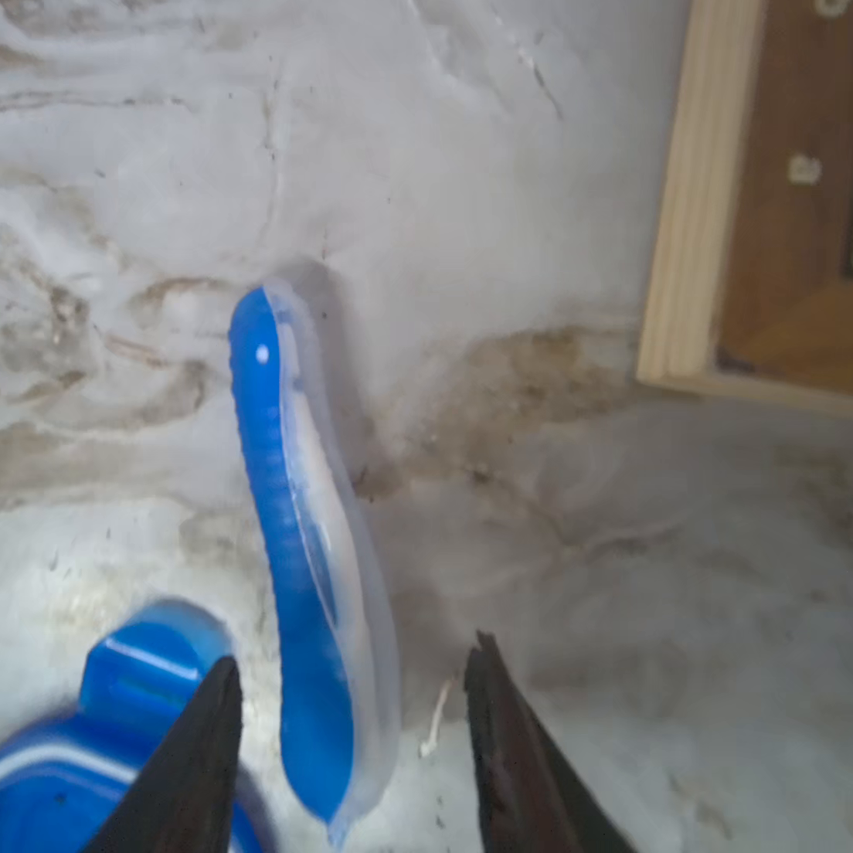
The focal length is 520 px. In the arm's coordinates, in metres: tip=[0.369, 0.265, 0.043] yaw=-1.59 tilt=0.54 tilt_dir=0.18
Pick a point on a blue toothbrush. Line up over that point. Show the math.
Blue toothbrush: pixel (306, 537)
Going straight down, the gripper lands at: (361, 669)
Offset right in the picture ~ -0.011 m
Offset up in the picture ~ 0.023 m
Picture right, in the arm's axes = (cos(yaw), sin(yaw)) = (cos(-1.59), sin(-1.59)) = (-0.019, -1.000)
Picture up, in the arm's axes = (-sin(yaw), cos(yaw)) = (1.000, -0.019)
Move = offset right * picture right + offset up * picture up = -0.011 * (-0.019, -1.000) + 0.023 * (1.000, -0.019) = (0.023, 0.011) m
Target = tip + move = (0.369, 0.265) + (0.023, 0.011) = (0.392, 0.276) m
Length of the move = sqrt(0.023**2 + 0.011**2) = 0.025 m
Lined up before the move (within 0.02 m)? 0.025 >= 0.02, so no
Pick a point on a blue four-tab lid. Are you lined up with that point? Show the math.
Blue four-tab lid: pixel (73, 776)
Going straight down, the gripper lands at: (361, 669)
Offset right in the picture ~ -0.066 m
Offset up in the picture ~ -0.031 m
Picture right, in the arm's axes = (cos(yaw), sin(yaw)) = (cos(-1.59), sin(-1.59)) = (-0.019, -1.000)
Picture up, in the arm's axes = (-sin(yaw), cos(yaw)) = (1.000, -0.019)
Move = offset right * picture right + offset up * picture up = -0.066 * (-0.019, -1.000) + (-0.031) * (1.000, -0.019) = (-0.030, 0.067) m
Target = tip + move = (0.369, 0.265) + (-0.030, 0.067) = (0.339, 0.332) m
Length of the move = sqrt((-0.030)**2 + 0.067**2) = 0.073 m
Lined up (within 0.02 m)? 0.073 >= 0.02, so no
